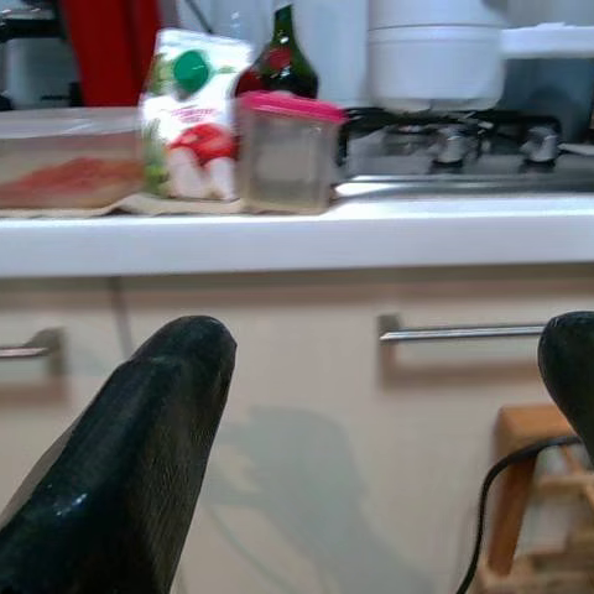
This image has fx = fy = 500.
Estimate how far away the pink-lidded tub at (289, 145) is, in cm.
30.7
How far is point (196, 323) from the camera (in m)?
0.092
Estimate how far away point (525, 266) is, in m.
0.351
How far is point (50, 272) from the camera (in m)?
0.324
